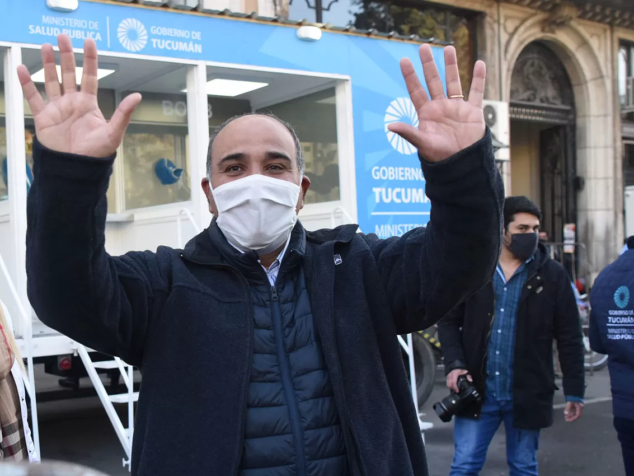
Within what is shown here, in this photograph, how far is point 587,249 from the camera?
1512 centimetres

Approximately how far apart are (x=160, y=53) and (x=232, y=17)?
74 centimetres

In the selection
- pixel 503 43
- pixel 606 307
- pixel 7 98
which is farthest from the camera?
pixel 503 43

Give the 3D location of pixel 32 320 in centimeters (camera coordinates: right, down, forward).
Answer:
(-215, 62, 564)

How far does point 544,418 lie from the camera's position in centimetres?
409

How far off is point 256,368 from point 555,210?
14.7 m

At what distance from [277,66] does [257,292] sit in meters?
4.94

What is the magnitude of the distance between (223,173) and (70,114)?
0.49 m

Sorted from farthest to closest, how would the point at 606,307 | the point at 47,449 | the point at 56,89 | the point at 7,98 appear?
1. the point at 47,449
2. the point at 7,98
3. the point at 606,307
4. the point at 56,89

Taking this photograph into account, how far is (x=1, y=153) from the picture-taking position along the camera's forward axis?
6.62 metres

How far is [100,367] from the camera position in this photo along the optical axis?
201 inches

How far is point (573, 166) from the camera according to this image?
49.9 ft

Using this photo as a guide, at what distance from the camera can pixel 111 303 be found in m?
1.69

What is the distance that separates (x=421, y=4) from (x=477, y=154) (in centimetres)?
1172

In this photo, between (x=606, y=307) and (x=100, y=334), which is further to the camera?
(x=606, y=307)

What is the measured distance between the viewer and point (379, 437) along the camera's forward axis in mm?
1777

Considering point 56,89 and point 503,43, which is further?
point 503,43

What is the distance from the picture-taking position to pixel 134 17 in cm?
579

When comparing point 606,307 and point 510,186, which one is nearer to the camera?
point 606,307

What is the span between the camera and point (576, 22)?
14.5 m

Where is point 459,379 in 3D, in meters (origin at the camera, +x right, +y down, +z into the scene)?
(0.77, 0.77, 4.16)

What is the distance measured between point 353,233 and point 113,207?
5.95 meters

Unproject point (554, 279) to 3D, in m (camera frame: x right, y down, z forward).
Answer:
(1.34, 0.23, 4.35)
